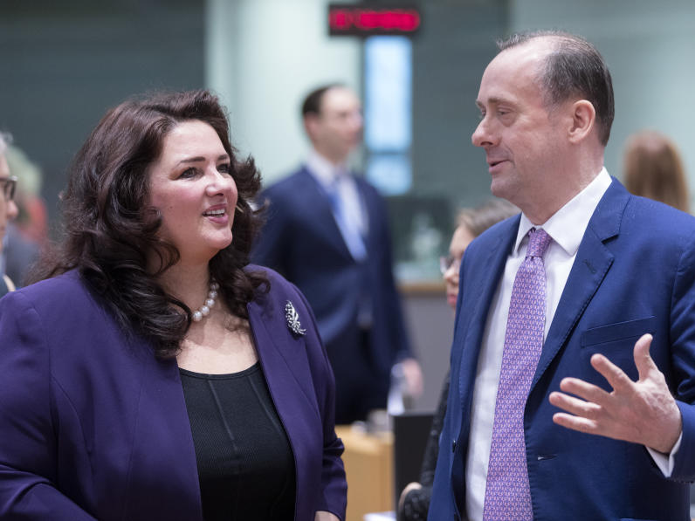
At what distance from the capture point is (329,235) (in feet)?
29.1

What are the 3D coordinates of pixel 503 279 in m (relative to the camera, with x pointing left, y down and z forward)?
(-0.32, 0.04, 4.10)

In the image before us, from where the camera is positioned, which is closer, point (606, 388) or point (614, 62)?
point (606, 388)

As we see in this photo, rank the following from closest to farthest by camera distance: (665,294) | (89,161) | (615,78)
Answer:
(665,294) → (89,161) → (615,78)

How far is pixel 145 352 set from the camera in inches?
157

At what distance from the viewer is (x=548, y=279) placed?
3.88m

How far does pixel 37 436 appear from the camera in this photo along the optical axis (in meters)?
3.73

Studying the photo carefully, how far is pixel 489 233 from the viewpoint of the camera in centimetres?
436

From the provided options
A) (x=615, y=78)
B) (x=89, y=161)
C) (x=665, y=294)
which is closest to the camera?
(x=665, y=294)

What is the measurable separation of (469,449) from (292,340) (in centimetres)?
61

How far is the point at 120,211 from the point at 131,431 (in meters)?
0.55

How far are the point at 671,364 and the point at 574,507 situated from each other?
0.31 meters

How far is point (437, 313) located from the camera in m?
12.7

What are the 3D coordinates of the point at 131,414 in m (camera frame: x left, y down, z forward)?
(0.41, 0.29, 3.83)

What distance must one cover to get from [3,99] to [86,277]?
11.1m

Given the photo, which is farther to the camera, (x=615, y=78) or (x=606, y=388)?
(x=615, y=78)

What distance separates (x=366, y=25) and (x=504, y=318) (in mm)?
8042

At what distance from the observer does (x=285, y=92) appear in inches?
559

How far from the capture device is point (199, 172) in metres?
4.26

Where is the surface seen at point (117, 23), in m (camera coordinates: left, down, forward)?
(1.74, -1.79, 15.12)

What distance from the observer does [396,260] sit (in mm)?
13600

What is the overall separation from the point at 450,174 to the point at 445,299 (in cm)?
157

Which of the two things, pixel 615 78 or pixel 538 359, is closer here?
pixel 538 359
